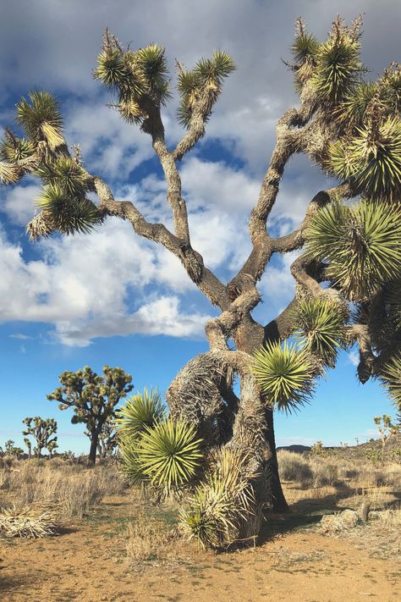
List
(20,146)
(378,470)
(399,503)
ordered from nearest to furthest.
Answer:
1. (399,503)
2. (20,146)
3. (378,470)

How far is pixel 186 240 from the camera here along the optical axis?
41.7 ft

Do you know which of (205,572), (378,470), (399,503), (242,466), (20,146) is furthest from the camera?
(378,470)

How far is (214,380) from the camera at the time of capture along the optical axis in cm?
987

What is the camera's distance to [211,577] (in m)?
7.00

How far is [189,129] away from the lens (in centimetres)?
1419

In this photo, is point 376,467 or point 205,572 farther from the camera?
point 376,467

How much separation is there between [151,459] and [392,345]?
5.99 metres

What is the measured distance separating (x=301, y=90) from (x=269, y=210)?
14.1ft

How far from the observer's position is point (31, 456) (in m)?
30.7

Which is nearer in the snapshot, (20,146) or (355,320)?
(355,320)

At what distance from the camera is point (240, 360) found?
9.89 meters

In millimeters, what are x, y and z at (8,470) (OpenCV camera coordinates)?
(-8579, 7575, 21359)

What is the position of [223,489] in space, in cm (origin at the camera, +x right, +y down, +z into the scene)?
(41, 334, 844)

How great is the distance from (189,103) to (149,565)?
12847 mm

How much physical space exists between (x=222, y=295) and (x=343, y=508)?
20.2ft

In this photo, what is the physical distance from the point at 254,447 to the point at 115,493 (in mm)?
7963

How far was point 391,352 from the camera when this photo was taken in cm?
1080

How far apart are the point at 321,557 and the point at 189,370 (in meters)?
3.98

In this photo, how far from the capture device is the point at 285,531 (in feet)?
31.7

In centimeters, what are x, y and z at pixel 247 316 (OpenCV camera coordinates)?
(117, 38, 1186)

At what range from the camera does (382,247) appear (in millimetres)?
9328
